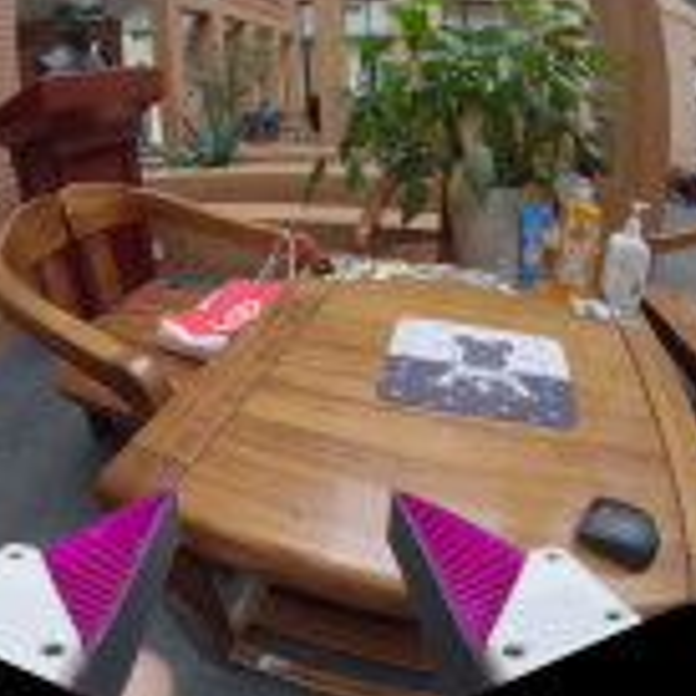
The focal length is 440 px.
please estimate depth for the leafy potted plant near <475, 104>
103.3 cm
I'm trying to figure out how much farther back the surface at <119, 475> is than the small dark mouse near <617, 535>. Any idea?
8.6 cm
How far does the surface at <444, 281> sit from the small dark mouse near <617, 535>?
58.5 cm
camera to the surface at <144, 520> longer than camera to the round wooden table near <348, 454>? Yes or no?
No
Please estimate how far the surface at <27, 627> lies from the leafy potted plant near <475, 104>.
127.6 cm
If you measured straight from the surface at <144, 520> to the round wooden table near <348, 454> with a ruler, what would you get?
32.6 cm
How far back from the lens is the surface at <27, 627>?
6.0 cm
